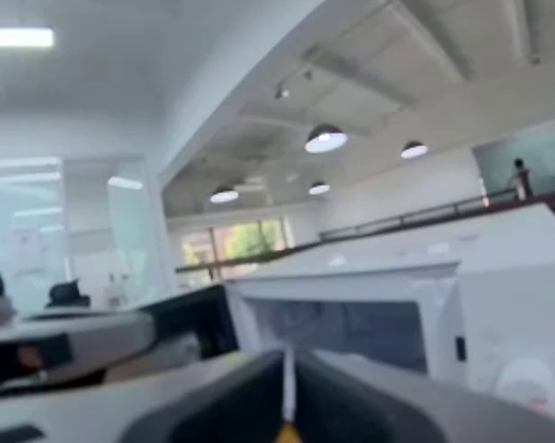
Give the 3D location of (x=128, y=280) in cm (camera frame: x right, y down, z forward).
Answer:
(-181.6, 71.4, 304.8)

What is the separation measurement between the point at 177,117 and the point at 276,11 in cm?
162.2

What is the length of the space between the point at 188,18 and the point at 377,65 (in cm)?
293.8

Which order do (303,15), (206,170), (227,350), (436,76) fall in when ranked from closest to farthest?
1. (227,350)
2. (303,15)
3. (436,76)
4. (206,170)

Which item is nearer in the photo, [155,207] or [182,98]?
[182,98]

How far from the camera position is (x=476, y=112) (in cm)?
402.6

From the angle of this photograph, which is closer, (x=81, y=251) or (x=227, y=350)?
(x=227, y=350)

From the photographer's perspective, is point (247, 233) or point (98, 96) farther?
point (247, 233)

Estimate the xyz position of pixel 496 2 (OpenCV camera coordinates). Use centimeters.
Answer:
(280.1, -284.5, 229.1)

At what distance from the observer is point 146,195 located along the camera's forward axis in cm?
309.6

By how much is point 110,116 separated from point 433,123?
5.37 m

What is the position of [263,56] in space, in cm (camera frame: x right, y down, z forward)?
(-8.8, -100.2, 149.5)

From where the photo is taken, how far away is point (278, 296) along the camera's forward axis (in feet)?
1.11

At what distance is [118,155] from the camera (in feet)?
9.28

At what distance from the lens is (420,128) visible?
4867 mm

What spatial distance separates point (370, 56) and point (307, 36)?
9.384 feet

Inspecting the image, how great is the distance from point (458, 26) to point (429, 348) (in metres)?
4.57

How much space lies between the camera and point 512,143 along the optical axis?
12.177 feet

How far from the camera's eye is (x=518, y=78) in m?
3.36

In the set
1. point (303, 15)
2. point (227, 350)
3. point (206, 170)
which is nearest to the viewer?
point (227, 350)

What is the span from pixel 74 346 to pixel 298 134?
5484 mm

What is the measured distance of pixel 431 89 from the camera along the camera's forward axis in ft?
14.58

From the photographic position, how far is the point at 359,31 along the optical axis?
3.00 meters
